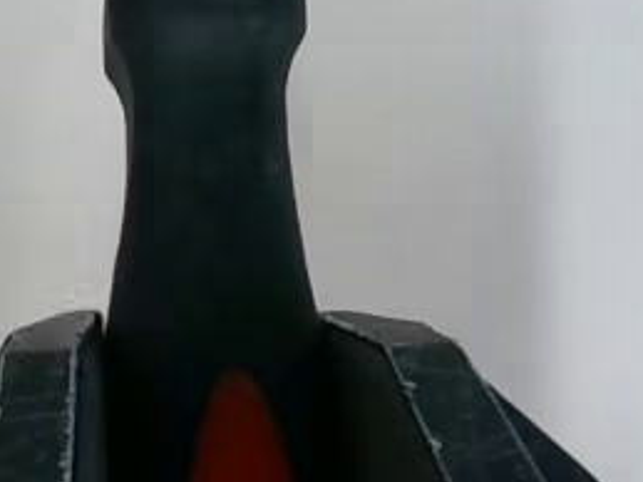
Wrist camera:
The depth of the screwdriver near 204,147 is 9.5 cm.
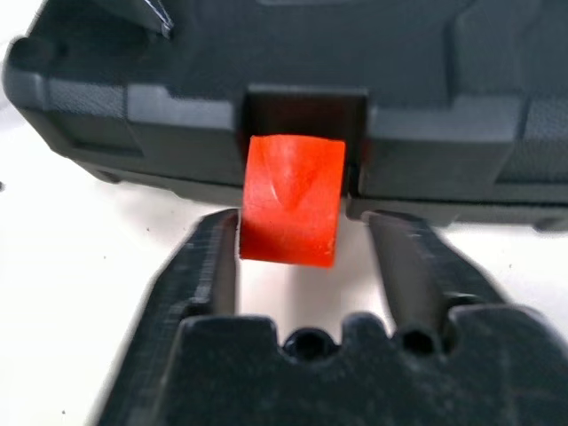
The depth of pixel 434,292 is 6.8 cm.
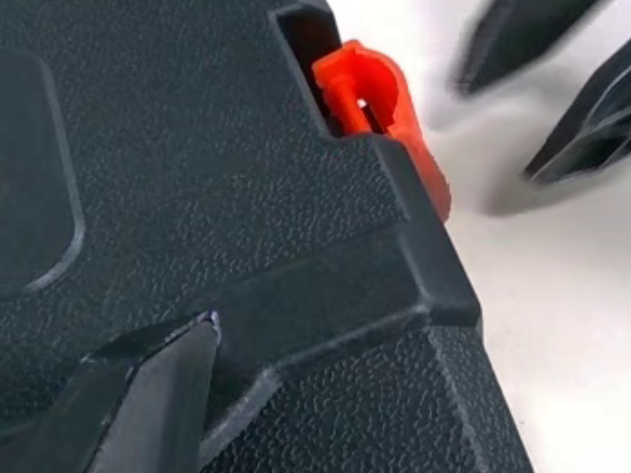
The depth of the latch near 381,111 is 14.2 cm.
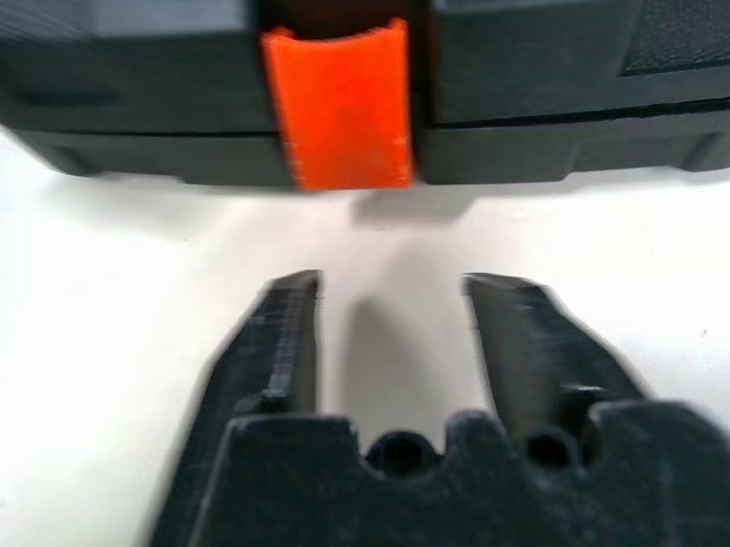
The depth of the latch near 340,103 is 9.0 cm.
